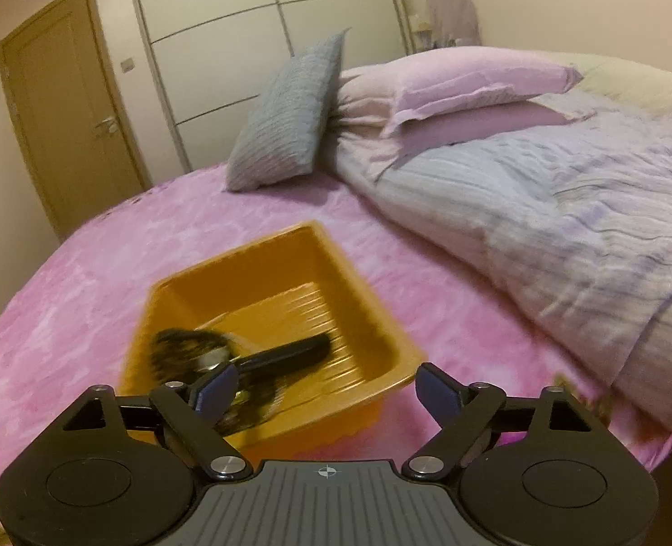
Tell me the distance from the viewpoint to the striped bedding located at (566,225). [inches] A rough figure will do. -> 8 inches
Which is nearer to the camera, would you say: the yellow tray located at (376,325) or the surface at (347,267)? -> the yellow tray located at (376,325)
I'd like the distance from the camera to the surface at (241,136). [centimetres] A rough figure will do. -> 77 centimetres
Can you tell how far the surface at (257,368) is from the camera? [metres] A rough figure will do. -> 0.24 metres
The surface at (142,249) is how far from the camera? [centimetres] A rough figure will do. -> 68 centimetres
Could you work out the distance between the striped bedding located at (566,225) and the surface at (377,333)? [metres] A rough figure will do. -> 0.16 metres
